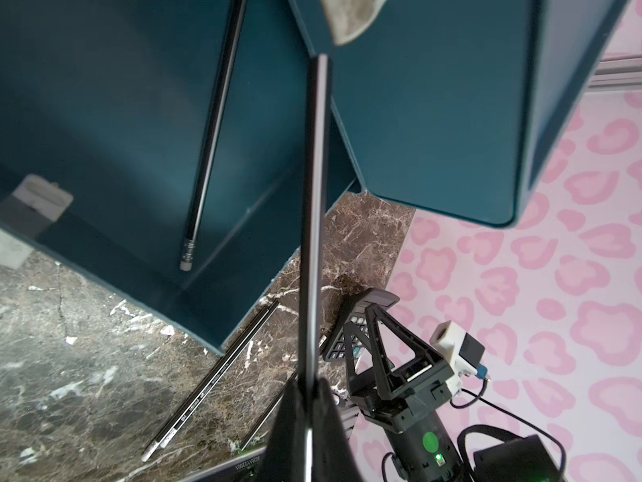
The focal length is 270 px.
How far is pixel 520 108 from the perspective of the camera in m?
0.081

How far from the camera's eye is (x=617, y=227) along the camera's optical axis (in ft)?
1.493

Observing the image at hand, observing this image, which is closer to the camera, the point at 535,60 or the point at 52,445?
the point at 535,60

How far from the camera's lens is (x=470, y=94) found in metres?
0.086

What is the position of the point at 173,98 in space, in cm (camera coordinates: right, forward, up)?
(-8.1, 14.4, 7.3)

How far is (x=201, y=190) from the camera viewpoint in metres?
0.164

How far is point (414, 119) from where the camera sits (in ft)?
0.346

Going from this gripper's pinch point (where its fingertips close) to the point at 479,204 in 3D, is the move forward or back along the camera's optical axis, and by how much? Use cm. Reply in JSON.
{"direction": "forward", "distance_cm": 2.1}

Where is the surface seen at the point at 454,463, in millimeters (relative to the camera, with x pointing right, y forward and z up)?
(123, 257, -193)

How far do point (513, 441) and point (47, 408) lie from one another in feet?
1.298

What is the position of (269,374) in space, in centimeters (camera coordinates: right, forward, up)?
(-7.4, 37.6, -17.5)

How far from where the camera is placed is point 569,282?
0.476 m

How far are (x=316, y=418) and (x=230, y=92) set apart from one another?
0.542 feet

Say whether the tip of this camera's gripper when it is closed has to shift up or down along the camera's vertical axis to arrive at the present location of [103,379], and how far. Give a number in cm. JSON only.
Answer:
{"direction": "down", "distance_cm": 6.2}

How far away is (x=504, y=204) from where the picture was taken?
0.108 m

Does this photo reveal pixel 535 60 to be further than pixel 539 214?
No

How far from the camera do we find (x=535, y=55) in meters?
0.070

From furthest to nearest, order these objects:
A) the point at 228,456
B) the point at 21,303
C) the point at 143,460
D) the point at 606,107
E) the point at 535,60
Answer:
the point at 606,107, the point at 228,456, the point at 143,460, the point at 21,303, the point at 535,60

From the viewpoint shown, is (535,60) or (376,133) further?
(376,133)

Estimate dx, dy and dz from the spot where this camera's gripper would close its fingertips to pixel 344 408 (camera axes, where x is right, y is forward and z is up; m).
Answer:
(0.052, 0.484, -0.283)

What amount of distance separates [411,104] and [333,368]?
1.560 ft

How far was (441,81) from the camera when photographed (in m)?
0.089

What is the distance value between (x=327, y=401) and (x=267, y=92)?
171 millimetres

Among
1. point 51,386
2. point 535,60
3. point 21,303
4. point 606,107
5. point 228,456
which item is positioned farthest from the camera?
point 606,107

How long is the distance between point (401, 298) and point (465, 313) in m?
0.132

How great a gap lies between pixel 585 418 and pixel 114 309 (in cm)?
65.1

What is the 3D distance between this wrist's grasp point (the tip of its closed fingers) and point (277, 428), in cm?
3.0
